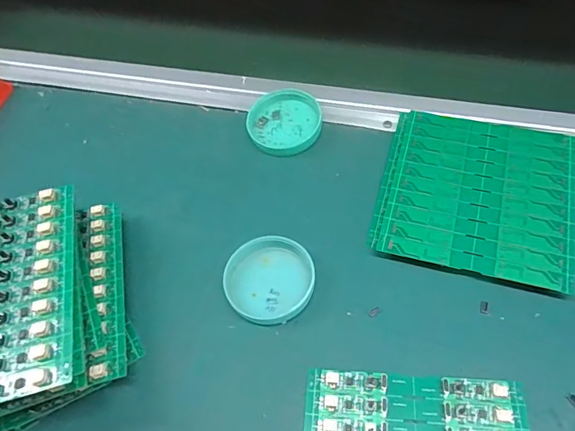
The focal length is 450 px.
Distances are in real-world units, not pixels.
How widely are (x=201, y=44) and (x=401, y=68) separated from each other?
0.943ft

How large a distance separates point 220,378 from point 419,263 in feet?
0.525

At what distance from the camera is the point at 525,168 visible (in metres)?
0.350

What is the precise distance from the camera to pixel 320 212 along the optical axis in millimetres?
368

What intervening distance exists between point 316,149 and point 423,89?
0.274 m

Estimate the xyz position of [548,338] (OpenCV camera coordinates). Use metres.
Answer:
(0.175, 0.082, 0.296)

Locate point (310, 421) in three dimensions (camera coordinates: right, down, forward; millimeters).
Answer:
(15, 129, 283)

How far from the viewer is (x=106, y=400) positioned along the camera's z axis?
1.007 feet

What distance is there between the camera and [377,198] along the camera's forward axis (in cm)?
36.7

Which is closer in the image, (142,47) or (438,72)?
(438,72)

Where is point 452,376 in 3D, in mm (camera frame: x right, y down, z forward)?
(106, 103, 287)

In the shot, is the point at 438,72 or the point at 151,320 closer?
the point at 151,320

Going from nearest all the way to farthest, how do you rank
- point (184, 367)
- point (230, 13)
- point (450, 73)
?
point (184, 367) < point (450, 73) < point (230, 13)

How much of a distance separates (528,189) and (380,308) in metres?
0.149

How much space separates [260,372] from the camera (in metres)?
0.304

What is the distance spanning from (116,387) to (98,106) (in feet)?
0.907

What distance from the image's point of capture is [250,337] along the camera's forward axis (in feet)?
1.038

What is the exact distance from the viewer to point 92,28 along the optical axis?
0.614 meters

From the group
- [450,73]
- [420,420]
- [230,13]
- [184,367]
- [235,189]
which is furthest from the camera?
[230,13]

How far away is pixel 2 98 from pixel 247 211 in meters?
0.299

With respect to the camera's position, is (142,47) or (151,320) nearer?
(151,320)

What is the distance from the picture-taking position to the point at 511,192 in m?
0.341

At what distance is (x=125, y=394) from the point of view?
0.307m
